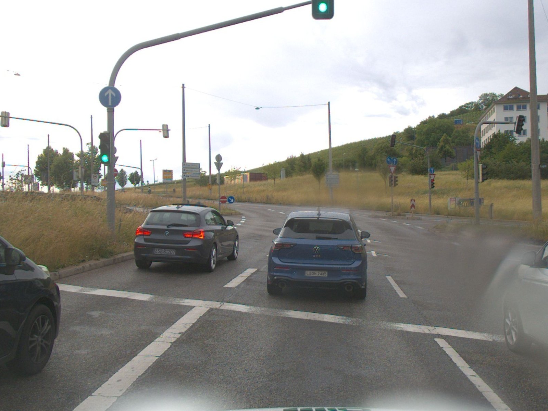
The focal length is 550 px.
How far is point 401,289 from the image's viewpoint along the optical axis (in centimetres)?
1083

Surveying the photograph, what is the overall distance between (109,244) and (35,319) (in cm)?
890

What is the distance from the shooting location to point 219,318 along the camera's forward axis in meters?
7.66

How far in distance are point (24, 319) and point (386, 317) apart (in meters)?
4.94

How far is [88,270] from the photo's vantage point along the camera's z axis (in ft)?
39.2

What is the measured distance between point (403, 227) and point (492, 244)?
897 cm

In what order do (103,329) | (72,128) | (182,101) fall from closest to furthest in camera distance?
(103,329)
(72,128)
(182,101)

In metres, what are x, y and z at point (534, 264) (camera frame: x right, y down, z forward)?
(2.65, 0.57, 5.51)

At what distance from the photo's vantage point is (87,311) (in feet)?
26.2

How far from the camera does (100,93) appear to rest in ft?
49.2

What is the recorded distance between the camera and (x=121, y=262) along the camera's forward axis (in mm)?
13678

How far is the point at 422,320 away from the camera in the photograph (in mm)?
7753

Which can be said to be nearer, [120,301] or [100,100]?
[120,301]

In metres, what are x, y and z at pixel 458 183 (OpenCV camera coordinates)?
(26.15, -2.94, 77.52)

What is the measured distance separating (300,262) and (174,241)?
3.82 m

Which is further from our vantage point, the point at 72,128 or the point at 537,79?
the point at 72,128

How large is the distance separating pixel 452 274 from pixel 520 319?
7.28 m

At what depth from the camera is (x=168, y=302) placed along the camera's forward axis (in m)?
8.81

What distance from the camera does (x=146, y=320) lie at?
24.5 ft

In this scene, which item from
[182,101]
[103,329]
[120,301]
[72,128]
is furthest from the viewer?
[182,101]

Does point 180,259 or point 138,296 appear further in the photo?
point 180,259

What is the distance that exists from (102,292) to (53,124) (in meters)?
32.6

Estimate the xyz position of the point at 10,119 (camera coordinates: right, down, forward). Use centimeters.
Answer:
(-1774, -555, 3804)
